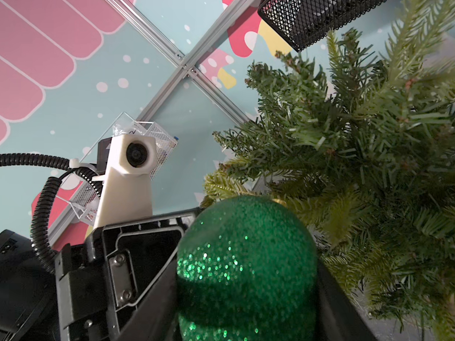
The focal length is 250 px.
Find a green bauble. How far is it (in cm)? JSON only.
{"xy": [248, 260], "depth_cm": 7.8}
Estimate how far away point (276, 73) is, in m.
0.163
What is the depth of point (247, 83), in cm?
17.2
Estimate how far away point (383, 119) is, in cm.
15.3
